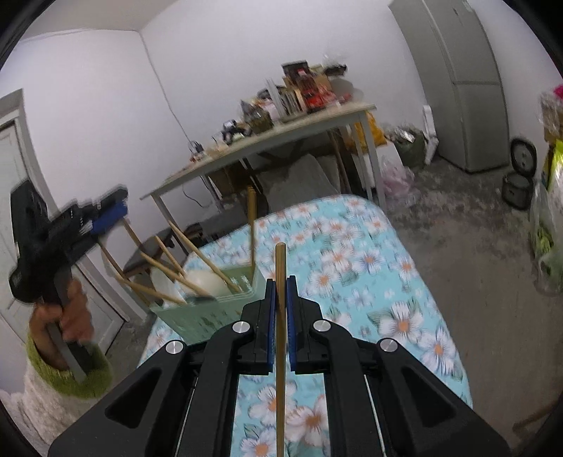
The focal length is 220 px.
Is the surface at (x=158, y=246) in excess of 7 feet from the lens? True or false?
False.
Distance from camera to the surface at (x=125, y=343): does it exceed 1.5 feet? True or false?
True.
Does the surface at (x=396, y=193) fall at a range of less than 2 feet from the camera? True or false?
False.
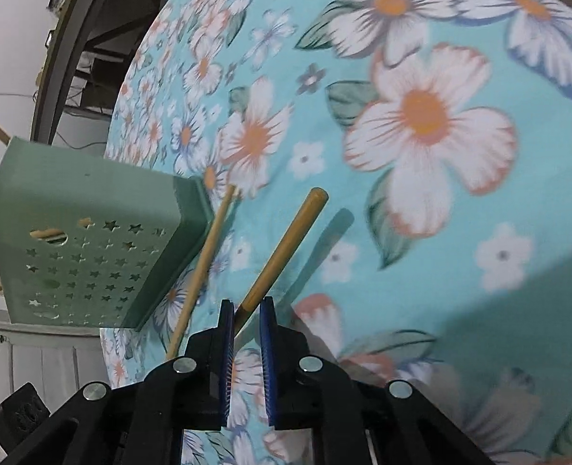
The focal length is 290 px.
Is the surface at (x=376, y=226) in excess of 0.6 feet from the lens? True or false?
False.
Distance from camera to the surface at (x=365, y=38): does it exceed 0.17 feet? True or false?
True.
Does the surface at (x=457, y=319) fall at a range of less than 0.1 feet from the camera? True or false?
False.
